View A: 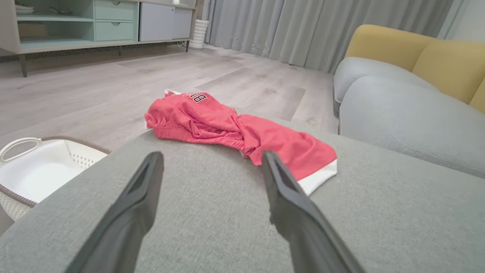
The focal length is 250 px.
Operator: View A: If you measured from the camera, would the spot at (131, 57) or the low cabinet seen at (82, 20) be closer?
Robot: The closer one is the low cabinet seen at (82, 20).
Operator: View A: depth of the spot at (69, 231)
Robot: 19.8 cm or so.
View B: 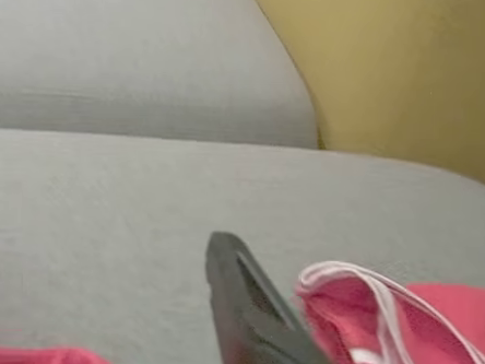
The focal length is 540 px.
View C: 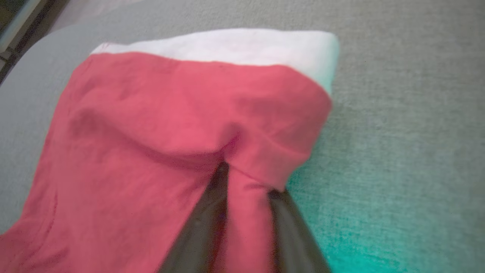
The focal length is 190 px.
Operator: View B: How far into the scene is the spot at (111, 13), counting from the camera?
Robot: It's about 61.5 cm away.
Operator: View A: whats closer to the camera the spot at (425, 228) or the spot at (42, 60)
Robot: The closer one is the spot at (425, 228).
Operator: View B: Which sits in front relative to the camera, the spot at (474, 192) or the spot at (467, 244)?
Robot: I'd say the spot at (467, 244).
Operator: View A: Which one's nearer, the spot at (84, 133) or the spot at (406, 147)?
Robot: Should be the spot at (406, 147).
